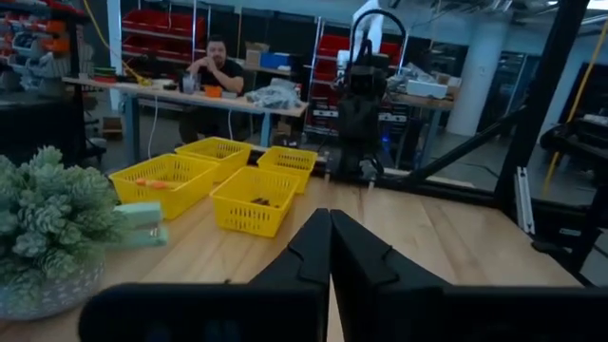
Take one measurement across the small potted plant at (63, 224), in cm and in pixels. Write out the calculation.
Physical size ≈ 13.3 cm
Opposite edges: (63, 165), (63, 310)
Size in pixels = 310 − 165 = 145 px
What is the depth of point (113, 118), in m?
3.373
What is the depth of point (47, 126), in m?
1.842
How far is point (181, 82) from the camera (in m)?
2.255
